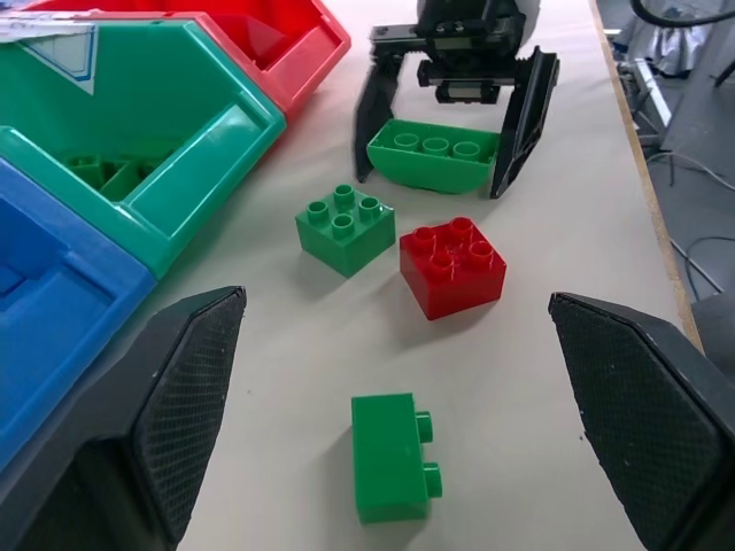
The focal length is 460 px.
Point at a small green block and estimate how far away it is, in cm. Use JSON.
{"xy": [391, 471], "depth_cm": 12.5}
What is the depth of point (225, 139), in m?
0.22
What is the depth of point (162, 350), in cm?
6.8
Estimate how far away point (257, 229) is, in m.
0.24
